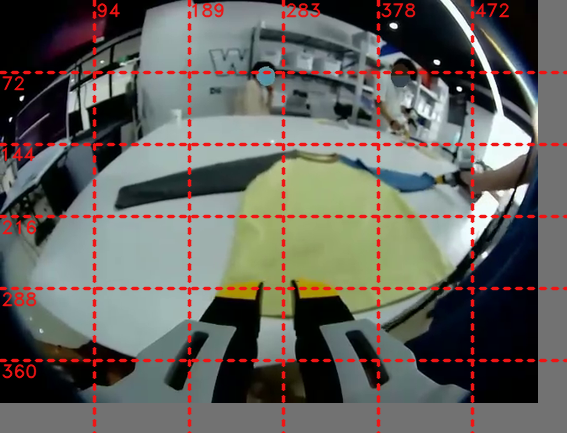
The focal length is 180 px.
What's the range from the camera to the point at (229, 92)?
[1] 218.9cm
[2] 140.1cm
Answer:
2
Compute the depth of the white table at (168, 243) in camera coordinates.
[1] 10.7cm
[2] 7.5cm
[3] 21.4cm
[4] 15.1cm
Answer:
3
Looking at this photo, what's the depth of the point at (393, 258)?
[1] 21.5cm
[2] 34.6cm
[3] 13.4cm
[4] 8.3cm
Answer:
1
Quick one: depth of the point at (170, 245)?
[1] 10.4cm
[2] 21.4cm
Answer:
2
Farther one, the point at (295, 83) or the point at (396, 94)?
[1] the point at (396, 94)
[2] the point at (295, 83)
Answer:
2
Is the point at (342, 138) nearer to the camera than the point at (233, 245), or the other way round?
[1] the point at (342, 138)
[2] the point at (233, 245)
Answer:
2
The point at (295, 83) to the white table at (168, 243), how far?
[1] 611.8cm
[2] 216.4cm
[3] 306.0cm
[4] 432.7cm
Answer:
3
